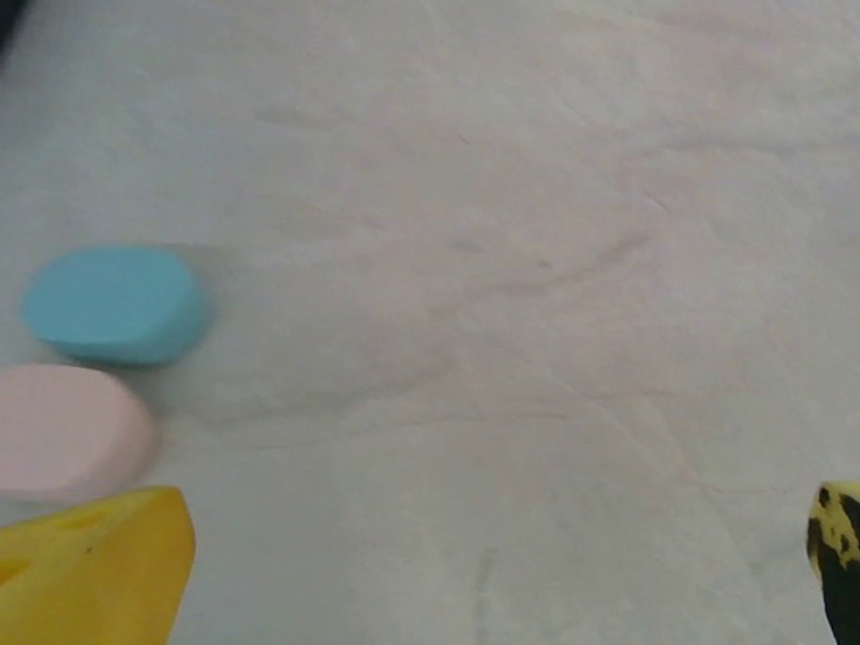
side shift to align with the pale pink pebble-shaped case at (62, 429): 134 millimetres left.
